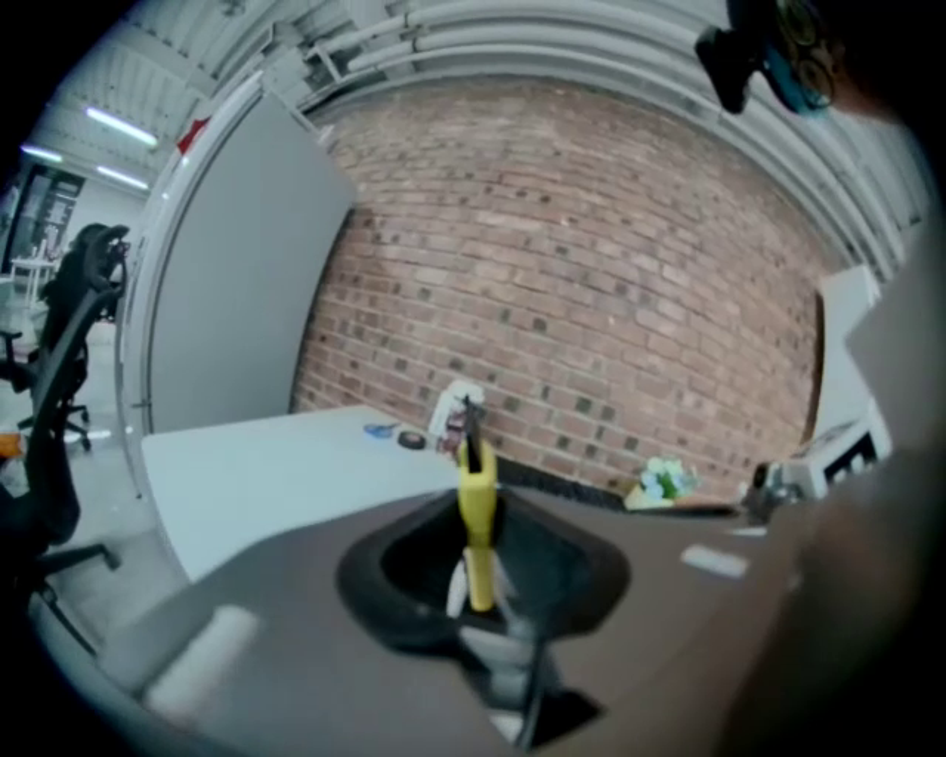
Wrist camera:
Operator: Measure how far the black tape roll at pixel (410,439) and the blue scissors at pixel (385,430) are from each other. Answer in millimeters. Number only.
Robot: 79
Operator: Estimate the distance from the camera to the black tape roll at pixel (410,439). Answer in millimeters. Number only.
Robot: 512
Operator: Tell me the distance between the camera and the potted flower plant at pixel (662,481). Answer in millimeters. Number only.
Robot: 381
